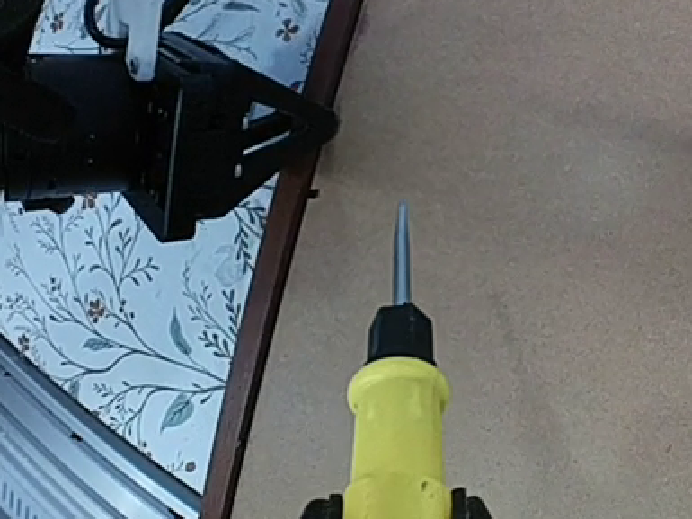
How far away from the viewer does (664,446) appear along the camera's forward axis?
0.718 feet

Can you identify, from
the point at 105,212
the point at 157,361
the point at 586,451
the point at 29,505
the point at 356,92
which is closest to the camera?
the point at 586,451

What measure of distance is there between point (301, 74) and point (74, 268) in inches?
8.18

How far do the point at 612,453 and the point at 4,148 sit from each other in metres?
0.259

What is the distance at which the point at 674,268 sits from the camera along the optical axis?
0.729ft

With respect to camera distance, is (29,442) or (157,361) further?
(29,442)

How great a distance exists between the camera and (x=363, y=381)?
4.21 inches

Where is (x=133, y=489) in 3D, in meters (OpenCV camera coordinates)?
(-0.135, 0.147, 0.357)

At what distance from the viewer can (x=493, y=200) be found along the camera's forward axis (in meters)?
0.260

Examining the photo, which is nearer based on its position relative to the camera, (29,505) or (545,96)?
(545,96)

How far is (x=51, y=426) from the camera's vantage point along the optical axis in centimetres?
39.9

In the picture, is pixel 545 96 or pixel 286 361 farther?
pixel 286 361

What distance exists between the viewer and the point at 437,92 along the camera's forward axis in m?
0.274

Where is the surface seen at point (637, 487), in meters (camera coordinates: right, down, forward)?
(0.118, 0.097, 0.222)

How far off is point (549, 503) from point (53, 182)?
0.236 m

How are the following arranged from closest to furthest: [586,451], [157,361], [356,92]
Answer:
[586,451]
[356,92]
[157,361]

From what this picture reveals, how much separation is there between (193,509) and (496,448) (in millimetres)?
187

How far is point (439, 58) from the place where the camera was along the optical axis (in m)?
0.275

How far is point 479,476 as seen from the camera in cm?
25.4

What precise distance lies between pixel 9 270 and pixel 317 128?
0.302 metres

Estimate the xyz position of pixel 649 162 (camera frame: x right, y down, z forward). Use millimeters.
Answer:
(125, -39, 229)

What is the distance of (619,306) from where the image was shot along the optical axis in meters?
0.232

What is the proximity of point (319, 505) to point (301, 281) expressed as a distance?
212mm
